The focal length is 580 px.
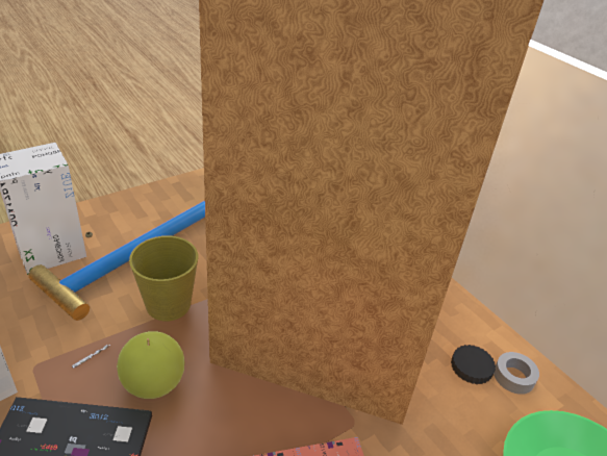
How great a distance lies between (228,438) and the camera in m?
0.664

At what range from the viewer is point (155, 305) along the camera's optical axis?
0.767 metres

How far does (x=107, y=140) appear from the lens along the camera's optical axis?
97.71 inches

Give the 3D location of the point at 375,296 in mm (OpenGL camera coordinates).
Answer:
(73, -69, -589)

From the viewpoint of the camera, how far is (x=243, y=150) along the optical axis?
1.742 feet

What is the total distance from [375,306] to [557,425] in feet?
0.970

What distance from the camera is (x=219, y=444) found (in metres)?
0.658

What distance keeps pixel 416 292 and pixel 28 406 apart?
46.3 cm

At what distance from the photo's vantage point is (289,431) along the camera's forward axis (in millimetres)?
679

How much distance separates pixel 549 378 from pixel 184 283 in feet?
1.634

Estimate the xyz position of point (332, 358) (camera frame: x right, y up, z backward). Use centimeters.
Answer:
(3.3, -15.1, -66.6)

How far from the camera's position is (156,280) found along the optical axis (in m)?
0.726

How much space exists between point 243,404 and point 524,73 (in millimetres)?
584

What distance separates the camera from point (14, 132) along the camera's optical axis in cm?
246.7
